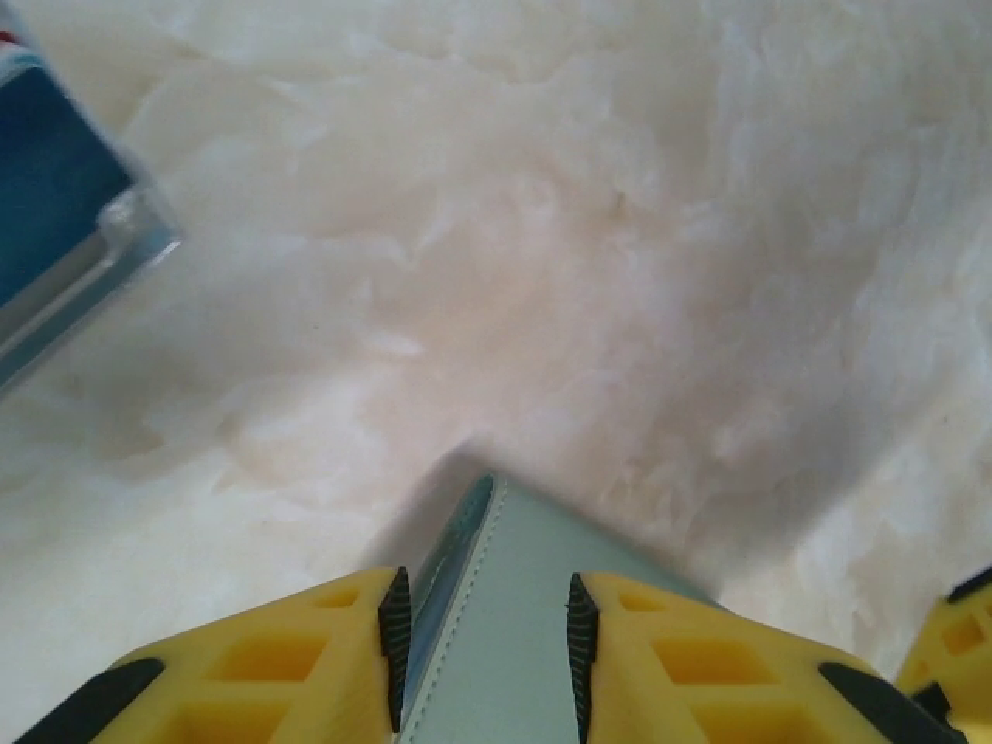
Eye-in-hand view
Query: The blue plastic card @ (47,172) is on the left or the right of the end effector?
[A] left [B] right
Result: A
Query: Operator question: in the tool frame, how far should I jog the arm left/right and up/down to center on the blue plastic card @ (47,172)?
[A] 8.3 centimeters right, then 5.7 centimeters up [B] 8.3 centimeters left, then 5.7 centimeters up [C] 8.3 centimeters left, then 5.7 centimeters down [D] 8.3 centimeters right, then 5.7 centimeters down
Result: B
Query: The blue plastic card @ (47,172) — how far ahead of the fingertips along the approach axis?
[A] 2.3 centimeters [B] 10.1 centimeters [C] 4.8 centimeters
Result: C
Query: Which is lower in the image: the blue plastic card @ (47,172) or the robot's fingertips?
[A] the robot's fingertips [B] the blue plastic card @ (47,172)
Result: A
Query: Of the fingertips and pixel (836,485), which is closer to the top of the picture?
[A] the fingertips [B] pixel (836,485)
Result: B
